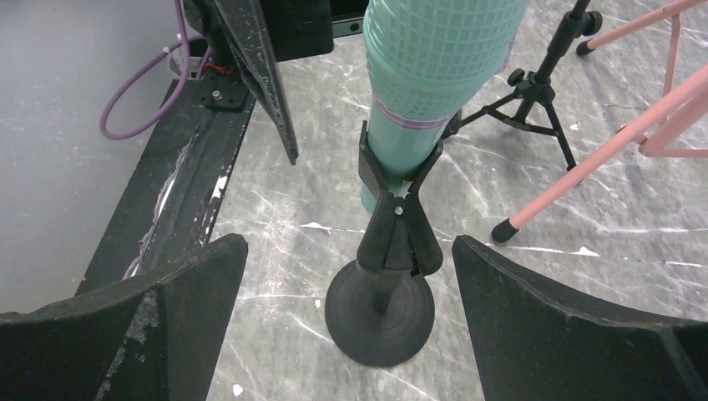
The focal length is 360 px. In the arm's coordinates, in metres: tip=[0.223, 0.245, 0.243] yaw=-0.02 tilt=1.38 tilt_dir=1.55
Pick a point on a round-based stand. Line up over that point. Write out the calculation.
Round-based stand: at (379, 338)
Going straight down, the gripper lands at: (356, 334)
Error right in the picture ≈ 0.023 m
Error up in the picture ≈ -0.004 m
Picture right, in the arm's axes = (cos(yaw), sin(yaw)) = (cos(-0.02), sin(-0.02)) = (1.000, -0.020)
Picture up, in the arm's axes = (-sin(yaw), cos(yaw)) = (0.020, 1.000)
Move = error right × picture right + error up × picture up = 0.023 × (1.000, -0.020) + (-0.004) × (0.020, 1.000) = (0.023, -0.004) m
Goal = tip + move = (0.223, 0.245) + (0.023, -0.004) = (0.246, 0.241) m
Distance to move = √(0.023² + (-0.004)²) = 0.023 m
Lined up to begin with (within 0.02 m)? 0.023 ≥ 0.02, so no
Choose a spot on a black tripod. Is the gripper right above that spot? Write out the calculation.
Black tripod: at (581, 22)
Going straight down, the gripper lands at: (356, 334)
Error right in the picture ≈ 0.205 m
Error up in the picture ≈ 0.241 m
Picture right, in the arm's axes = (cos(yaw), sin(yaw)) = (cos(-0.02), sin(-0.02)) = (1.000, -0.020)
Picture up, in the arm's axes = (-sin(yaw), cos(yaw)) = (0.020, 1.000)
Move = error right × picture right + error up × picture up = 0.205 × (1.000, -0.020) + 0.241 × (0.020, 1.000) = (0.210, 0.237) m
Goal = tip + move = (0.223, 0.245) + (0.210, 0.237) = (0.433, 0.482) m
Distance to move = √(0.210² + 0.237²) = 0.317 m
Lined up (within 0.02 m)? 0.317 ≥ 0.02, so no
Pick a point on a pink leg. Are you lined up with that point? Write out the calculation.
Pink leg: at (508, 229)
Going straight down, the gripper lands at: (356, 334)
Error right in the picture ≈ 0.161 m
Error up in the picture ≈ 0.103 m
Picture right, in the arm's axes = (cos(yaw), sin(yaw)) = (cos(-0.02), sin(-0.02)) = (1.000, -0.020)
Picture up, in the arm's axes = (-sin(yaw), cos(yaw)) = (0.020, 1.000)
Move = error right × picture right + error up × picture up = 0.161 × (1.000, -0.020) + 0.103 × (0.020, 1.000) = (0.163, 0.100) m
Goal = tip + move = (0.223, 0.245) + (0.163, 0.100) = (0.386, 0.345) m
Distance to move = √(0.163² + 0.100²) = 0.191 m
Lined up (within 0.02 m)? 0.191 ≥ 0.02, so no
